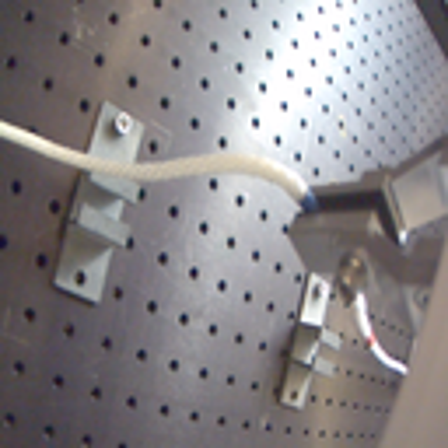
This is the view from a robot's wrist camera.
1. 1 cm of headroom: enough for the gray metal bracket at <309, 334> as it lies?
no
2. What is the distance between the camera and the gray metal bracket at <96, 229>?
18.1 cm
